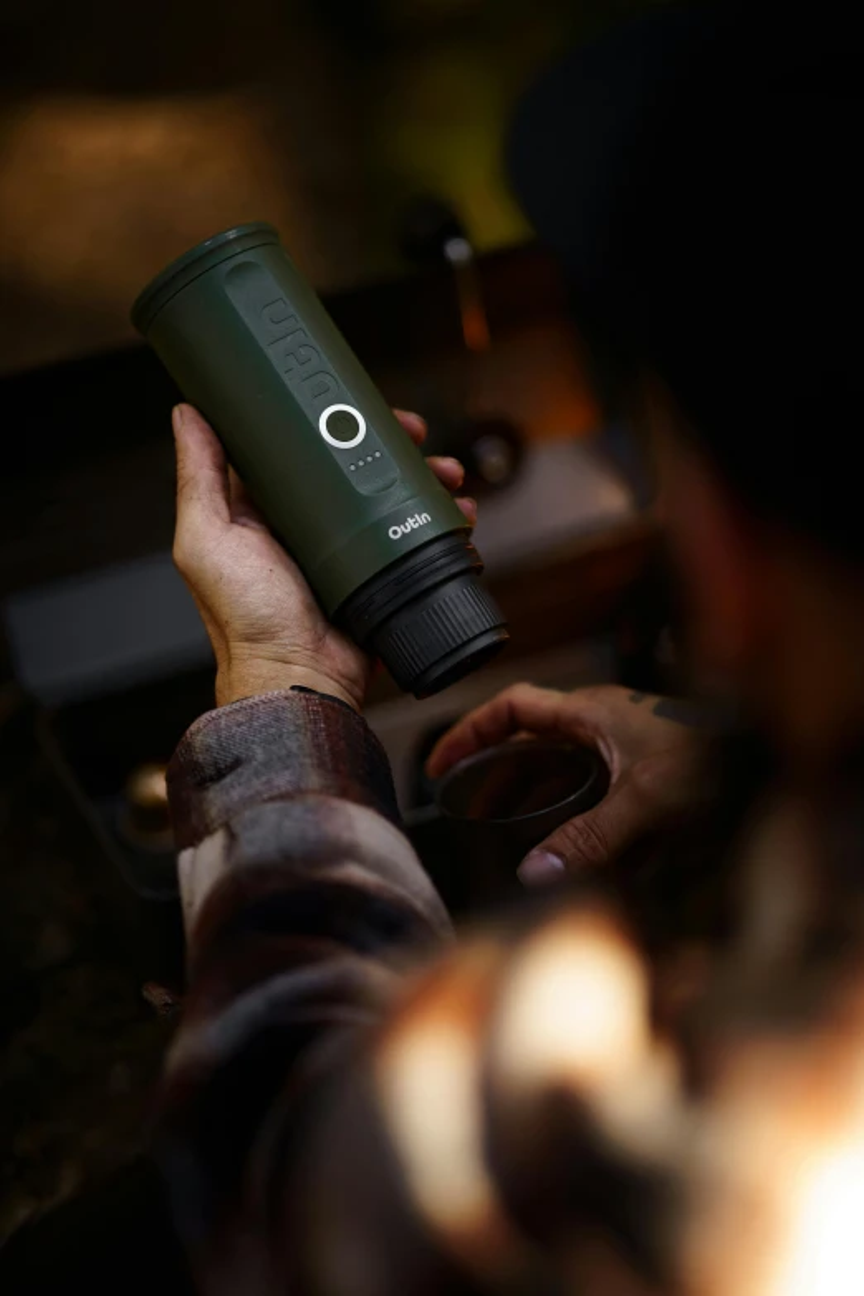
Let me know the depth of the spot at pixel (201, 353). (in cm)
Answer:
80.9 cm.
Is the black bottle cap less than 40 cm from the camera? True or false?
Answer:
False.
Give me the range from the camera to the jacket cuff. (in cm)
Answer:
73.3 cm.
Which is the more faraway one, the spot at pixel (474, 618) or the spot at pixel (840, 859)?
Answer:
The spot at pixel (474, 618).
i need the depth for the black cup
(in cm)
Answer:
83.4 cm.
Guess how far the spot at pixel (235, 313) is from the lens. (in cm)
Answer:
80.0 cm.
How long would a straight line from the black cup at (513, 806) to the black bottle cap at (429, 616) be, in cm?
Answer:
10.2 cm.
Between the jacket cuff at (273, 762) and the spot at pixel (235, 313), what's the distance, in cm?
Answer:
20.4 cm.
